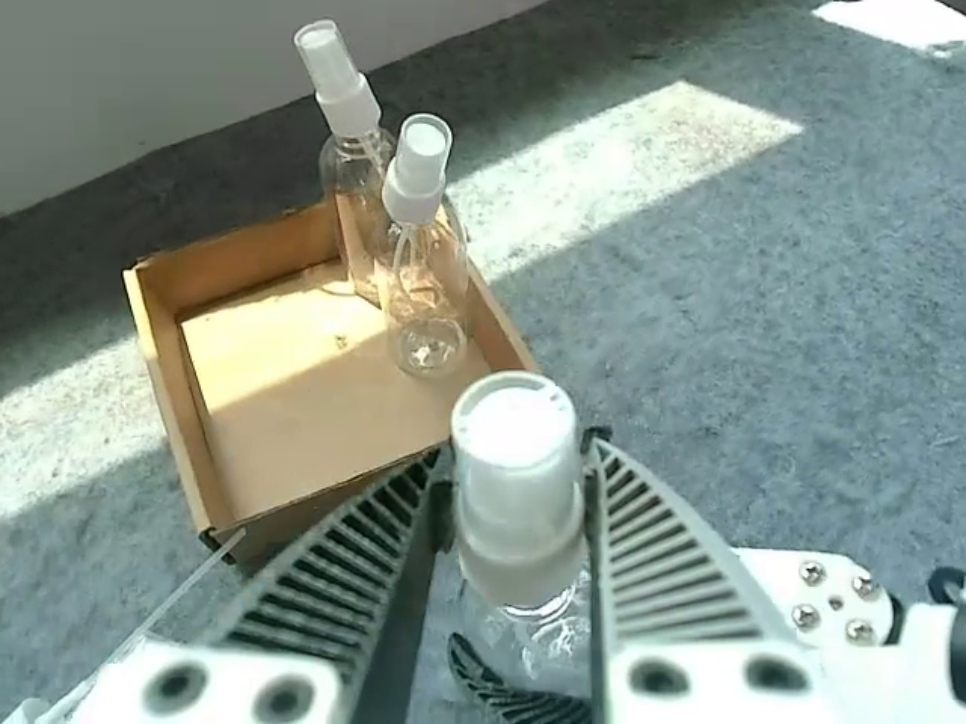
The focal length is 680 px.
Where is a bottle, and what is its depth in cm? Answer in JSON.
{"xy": [420, 257], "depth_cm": 28.6}
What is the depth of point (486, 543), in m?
0.122
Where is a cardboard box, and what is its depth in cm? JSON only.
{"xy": [287, 403], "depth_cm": 33.5}
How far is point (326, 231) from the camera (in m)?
0.369
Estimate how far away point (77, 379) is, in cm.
34.4
